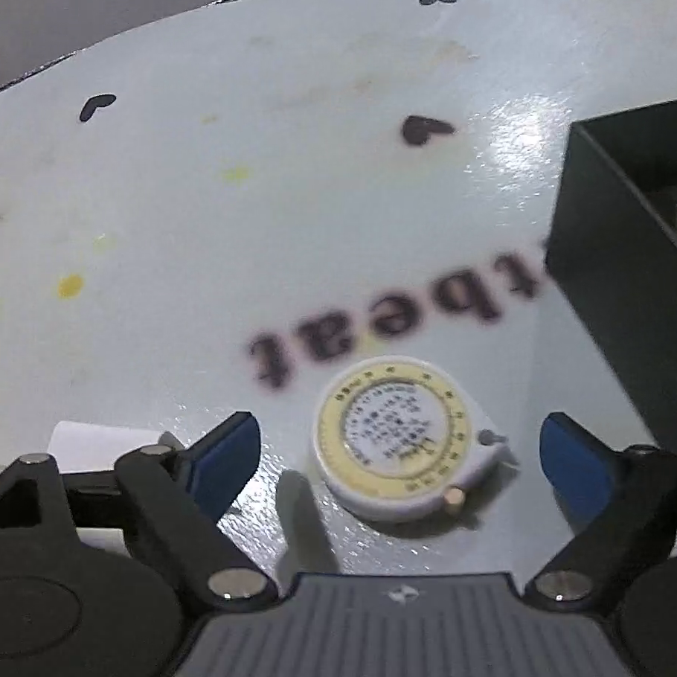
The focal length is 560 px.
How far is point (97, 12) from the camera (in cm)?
80.9
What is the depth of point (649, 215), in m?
0.141
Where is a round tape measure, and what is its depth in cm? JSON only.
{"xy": [400, 443], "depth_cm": 15.9}
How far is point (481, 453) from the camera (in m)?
0.157
